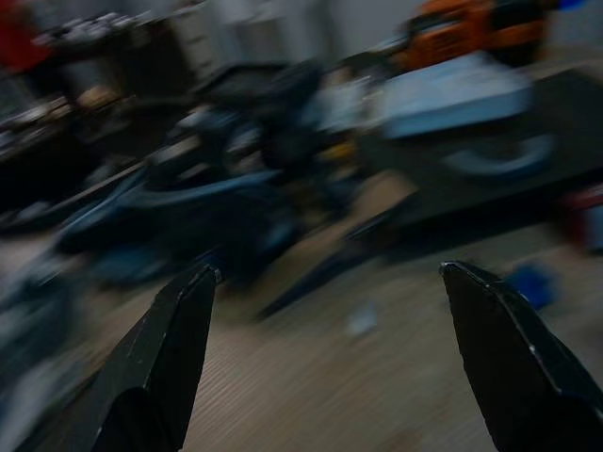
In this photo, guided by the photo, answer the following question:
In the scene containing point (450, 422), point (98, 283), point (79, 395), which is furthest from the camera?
point (98, 283)

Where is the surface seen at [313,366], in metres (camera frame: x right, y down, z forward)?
(0.006, 0.089, 0.233)

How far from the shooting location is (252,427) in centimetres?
21.2

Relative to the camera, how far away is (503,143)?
29.1 cm

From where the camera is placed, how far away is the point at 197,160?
26.8 cm

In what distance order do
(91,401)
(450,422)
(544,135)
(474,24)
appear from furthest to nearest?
(474,24) → (544,135) → (450,422) → (91,401)

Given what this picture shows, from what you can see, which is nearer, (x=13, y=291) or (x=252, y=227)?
(x=252, y=227)

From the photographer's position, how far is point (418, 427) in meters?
0.19

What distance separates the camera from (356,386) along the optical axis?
0.709 feet

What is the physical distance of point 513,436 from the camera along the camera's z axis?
71mm

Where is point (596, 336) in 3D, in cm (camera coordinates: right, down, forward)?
(16.1, 6.2, 20.4)

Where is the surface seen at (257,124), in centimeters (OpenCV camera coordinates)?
(-3.8, -8.1, 30.7)

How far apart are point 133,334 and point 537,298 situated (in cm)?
22.5

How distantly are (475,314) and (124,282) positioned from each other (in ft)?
1.05

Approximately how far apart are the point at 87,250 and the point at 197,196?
179mm

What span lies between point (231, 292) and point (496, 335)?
9.70 inches

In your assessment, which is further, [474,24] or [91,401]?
[474,24]

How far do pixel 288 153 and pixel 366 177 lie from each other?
67mm

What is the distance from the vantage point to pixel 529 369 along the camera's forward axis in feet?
0.23

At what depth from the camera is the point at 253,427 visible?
212 mm

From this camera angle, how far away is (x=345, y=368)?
227 millimetres

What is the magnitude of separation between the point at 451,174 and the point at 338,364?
0.16 metres

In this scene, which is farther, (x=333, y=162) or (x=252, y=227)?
(x=333, y=162)
